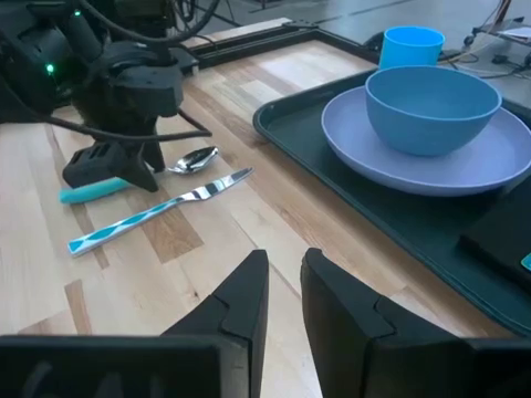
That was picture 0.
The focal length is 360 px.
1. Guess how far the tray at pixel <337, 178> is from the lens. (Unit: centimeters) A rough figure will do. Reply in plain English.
In this image, the depth of the tray at pixel <337, 178> is roughly 44 centimetres.
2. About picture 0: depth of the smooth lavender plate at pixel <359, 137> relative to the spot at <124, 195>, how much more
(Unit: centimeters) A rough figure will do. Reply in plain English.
Along the optical axis, the smooth lavender plate at pixel <359, 137> is offset behind the spot at <124, 195> by 7 centimetres.
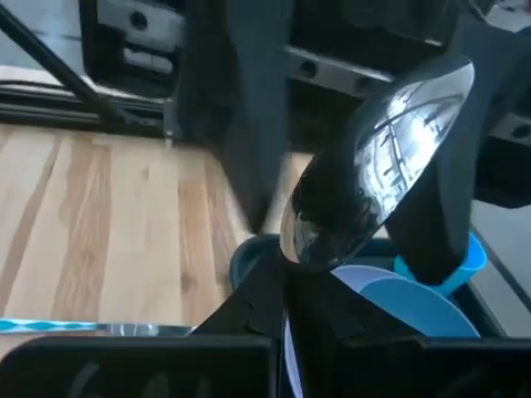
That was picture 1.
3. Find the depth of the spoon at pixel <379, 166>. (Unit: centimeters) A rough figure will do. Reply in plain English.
The spoon at pixel <379, 166> is at a depth of 8 centimetres.
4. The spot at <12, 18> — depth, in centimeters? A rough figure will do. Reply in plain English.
The camera depth at the spot at <12, 18> is 45 centimetres.
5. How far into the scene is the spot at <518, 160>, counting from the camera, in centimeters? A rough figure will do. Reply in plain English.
The camera depth at the spot at <518, 160> is 15 centimetres.
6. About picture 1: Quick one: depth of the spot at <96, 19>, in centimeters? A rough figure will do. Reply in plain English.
The distance from the camera to the spot at <96, 19> is 12 centimetres.
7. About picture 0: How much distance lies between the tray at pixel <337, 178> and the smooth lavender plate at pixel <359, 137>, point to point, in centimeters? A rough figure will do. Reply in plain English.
The real-world distance between the tray at pixel <337, 178> and the smooth lavender plate at pixel <359, 137> is approximately 8 centimetres.
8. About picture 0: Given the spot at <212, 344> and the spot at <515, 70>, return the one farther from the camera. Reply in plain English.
Of the spot at <212, 344> and the spot at <515, 70>, the one farther from the camera is the spot at <515, 70>.
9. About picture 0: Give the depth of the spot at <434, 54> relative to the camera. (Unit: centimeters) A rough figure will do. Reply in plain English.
The camera sees the spot at <434, 54> at a depth of 53 centimetres.
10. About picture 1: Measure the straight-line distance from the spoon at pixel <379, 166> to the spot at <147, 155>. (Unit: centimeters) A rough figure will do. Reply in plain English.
The real-world distance between the spoon at pixel <379, 166> and the spot at <147, 155> is approximately 55 centimetres.
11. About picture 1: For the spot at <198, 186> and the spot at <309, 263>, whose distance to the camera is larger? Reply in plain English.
As for the spot at <198, 186> and the spot at <309, 263>, the farther away is the spot at <198, 186>.
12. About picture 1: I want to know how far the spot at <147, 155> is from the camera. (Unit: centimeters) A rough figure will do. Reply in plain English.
Seen from the camera, the spot at <147, 155> lies at a depth of 58 centimetres.
